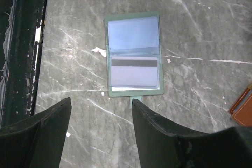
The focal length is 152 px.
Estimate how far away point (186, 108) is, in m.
0.29
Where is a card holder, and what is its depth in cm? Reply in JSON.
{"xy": [133, 35], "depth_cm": 28.4}
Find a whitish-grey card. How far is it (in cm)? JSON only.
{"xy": [133, 74], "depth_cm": 28.8}
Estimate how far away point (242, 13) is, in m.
0.28
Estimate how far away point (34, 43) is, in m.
0.31
